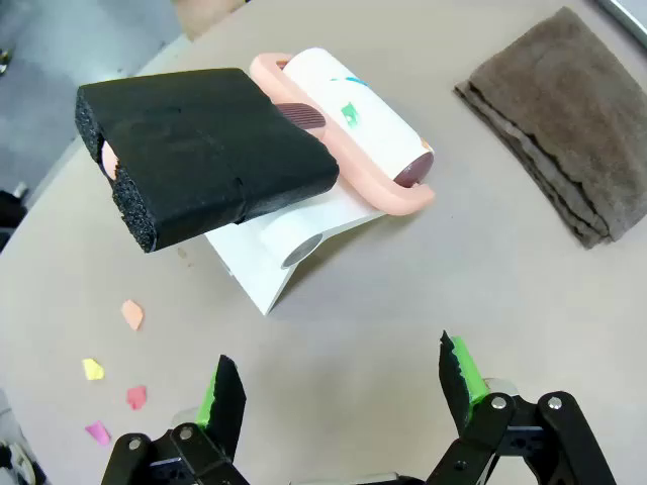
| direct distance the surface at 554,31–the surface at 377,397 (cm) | 33.4 |
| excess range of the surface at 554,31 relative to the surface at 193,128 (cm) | 11.1 |
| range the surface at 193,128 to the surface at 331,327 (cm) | 15.8 |
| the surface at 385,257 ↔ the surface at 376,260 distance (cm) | 0.6 |
